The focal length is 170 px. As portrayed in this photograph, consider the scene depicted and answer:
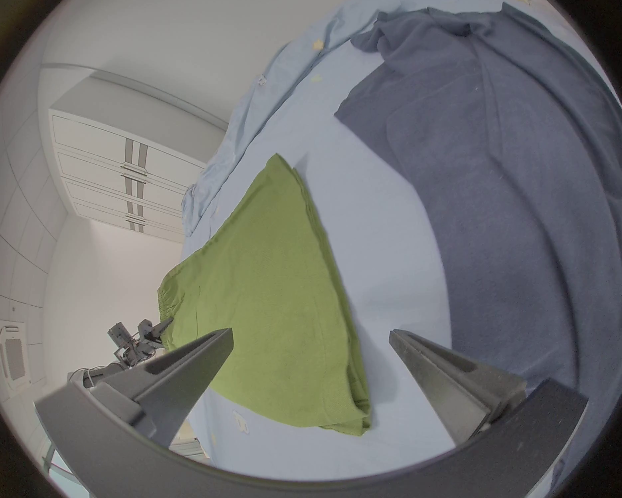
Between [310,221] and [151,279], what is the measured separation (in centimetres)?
335.2

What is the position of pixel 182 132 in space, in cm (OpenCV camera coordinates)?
(-94.9, -86.7, 92.9)

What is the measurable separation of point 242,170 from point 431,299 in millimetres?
455

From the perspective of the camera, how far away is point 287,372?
127 millimetres

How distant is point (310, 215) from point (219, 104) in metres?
1.614

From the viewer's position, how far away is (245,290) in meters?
0.199

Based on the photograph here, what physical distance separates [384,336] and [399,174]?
0.373 feet

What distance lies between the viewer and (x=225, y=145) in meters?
0.485

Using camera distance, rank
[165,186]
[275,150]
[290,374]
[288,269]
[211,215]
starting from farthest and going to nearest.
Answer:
[165,186] → [211,215] → [275,150] → [288,269] → [290,374]

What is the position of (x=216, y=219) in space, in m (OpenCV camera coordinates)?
(-0.277, -0.087, 0.461)

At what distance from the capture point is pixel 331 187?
16.1 centimetres

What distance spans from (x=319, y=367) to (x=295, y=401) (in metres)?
0.044

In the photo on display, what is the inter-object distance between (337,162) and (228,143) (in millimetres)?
495

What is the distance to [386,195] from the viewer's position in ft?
0.391

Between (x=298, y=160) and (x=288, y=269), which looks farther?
(x=298, y=160)

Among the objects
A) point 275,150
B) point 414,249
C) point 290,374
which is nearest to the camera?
point 414,249

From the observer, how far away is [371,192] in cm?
12.9

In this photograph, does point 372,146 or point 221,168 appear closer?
point 372,146

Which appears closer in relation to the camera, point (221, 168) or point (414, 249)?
point (414, 249)

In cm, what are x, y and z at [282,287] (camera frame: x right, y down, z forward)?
(-2.8, 3.7, 16.4)

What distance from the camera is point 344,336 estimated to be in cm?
10.6

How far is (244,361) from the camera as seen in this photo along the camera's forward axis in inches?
6.57

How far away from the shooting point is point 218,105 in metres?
1.041
